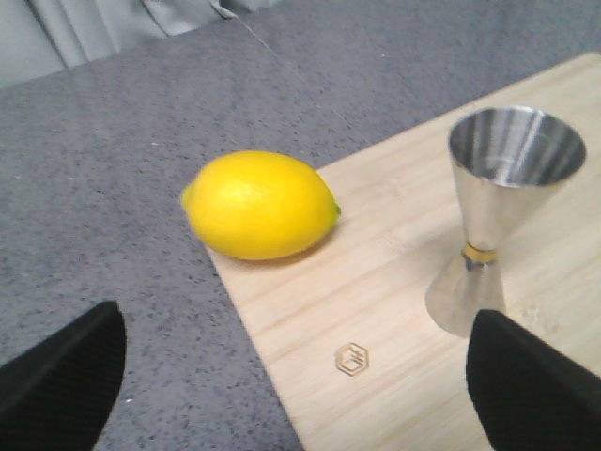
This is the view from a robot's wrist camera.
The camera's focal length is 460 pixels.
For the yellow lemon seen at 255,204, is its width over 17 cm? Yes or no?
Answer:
No
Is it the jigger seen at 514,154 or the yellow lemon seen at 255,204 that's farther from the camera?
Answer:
The yellow lemon
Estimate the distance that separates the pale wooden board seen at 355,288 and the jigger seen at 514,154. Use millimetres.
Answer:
118 mm
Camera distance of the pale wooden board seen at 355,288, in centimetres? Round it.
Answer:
27 cm
